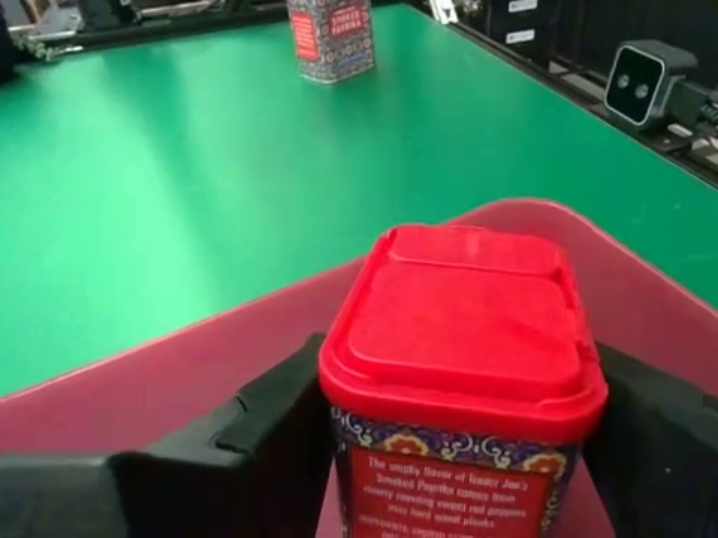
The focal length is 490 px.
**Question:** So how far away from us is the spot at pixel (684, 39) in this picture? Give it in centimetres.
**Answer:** Approximately 167.3 cm.

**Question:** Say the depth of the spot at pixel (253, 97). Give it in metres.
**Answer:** 0.438 m.

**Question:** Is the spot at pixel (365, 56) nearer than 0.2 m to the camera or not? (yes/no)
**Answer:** no

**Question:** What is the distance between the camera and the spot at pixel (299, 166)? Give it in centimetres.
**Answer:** Depth: 34.0 cm.

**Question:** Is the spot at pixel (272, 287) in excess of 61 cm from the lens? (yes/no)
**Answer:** no

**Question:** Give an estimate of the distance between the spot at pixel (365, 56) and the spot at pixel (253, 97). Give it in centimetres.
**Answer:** About 11.4 cm.

